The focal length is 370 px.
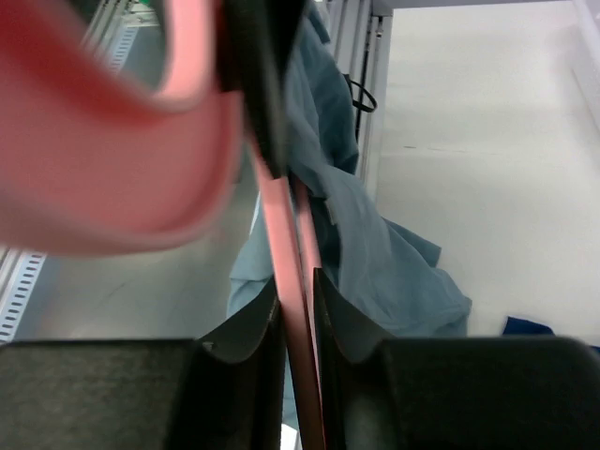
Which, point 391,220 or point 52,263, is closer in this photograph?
point 391,220

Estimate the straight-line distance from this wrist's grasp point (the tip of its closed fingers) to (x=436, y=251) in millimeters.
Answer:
361

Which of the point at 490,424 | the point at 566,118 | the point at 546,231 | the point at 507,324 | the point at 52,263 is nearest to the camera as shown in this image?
the point at 490,424

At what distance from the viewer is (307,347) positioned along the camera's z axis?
0.11 m

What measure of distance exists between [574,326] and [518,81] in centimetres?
35.6

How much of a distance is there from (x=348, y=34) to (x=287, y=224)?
0.63m

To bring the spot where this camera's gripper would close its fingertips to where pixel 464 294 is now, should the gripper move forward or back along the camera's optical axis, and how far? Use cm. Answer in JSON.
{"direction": "forward", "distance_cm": 29.6}

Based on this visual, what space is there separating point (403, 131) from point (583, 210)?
253mm

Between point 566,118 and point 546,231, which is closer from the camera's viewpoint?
point 546,231

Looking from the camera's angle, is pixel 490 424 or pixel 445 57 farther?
pixel 445 57

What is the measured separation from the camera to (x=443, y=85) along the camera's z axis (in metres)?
0.56

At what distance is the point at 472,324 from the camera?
432mm

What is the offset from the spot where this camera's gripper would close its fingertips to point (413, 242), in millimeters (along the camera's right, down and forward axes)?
(145, -2, 327)

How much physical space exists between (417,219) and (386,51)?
309mm

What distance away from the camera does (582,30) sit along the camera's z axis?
0.45 meters

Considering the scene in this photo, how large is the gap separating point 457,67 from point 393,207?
0.856ft

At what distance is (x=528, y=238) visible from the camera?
0.46 metres

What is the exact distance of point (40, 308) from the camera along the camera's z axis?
551 mm

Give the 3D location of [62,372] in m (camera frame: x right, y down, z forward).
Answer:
(-0.022, 0.013, 0.032)

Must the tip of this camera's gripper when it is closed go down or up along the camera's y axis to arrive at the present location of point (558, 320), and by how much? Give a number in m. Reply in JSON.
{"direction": "down", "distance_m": 0.085}

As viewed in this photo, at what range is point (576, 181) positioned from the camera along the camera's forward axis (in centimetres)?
47.1

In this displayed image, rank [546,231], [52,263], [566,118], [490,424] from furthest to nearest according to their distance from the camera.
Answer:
1. [52,263]
2. [566,118]
3. [546,231]
4. [490,424]

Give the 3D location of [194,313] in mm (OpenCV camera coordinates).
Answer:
(-149, 116, 501)

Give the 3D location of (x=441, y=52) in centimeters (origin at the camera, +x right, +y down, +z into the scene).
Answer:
(22.1, -28.5, 58.5)

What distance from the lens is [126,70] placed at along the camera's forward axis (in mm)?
707

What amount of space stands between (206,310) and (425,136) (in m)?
0.40

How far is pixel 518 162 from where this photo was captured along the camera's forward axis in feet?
1.62
